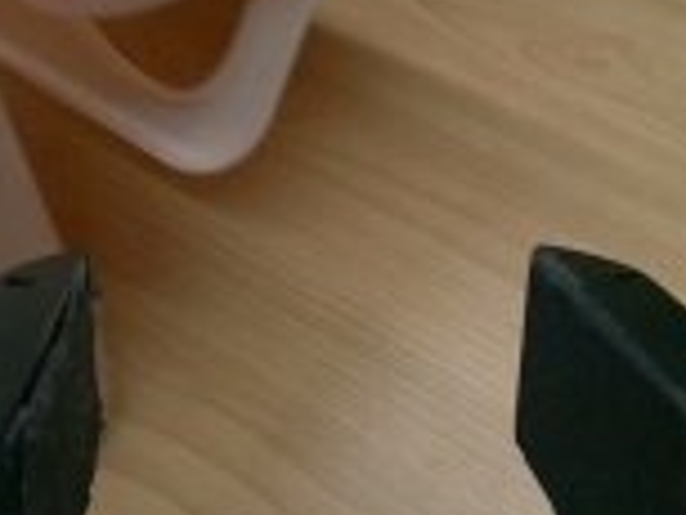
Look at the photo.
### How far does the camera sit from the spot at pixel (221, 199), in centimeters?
28.5cm

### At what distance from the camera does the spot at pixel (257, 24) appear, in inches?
8.8in

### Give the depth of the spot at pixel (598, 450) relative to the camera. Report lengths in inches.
3.5in

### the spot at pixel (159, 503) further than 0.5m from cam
nope

